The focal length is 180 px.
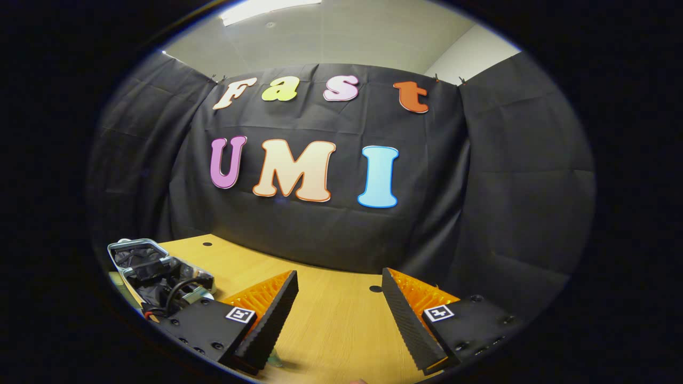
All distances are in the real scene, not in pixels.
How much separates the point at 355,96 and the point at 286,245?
937 millimetres

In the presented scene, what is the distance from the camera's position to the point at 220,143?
0.746 metres

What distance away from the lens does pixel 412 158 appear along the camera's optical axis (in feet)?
2.436

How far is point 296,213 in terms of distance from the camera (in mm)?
744

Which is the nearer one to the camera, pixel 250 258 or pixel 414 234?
pixel 250 258

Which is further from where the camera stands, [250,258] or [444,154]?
[444,154]

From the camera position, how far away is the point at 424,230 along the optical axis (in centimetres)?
74.3

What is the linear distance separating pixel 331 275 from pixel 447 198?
68.1cm

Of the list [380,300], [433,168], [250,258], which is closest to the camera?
[380,300]

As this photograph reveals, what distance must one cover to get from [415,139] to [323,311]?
2.926 feet

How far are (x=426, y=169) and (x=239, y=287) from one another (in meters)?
0.937

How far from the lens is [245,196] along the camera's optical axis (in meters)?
0.748

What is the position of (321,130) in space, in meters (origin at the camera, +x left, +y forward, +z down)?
(0.095, 0.769, -0.360)

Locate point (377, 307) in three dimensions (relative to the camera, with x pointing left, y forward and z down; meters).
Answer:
(-0.119, 0.447, 0.414)

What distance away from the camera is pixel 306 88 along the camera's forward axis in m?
0.787

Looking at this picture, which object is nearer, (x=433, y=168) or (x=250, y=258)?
(x=250, y=258)

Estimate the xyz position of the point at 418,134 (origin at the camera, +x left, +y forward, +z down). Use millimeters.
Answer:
(-388, 750, -355)

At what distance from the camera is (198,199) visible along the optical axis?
75.5 cm

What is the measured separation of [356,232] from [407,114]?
718 mm

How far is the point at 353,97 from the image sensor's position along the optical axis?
0.786m

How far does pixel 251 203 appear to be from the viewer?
749mm

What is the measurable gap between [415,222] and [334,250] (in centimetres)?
39.8

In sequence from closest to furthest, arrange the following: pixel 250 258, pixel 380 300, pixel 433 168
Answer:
pixel 380 300 < pixel 250 258 < pixel 433 168
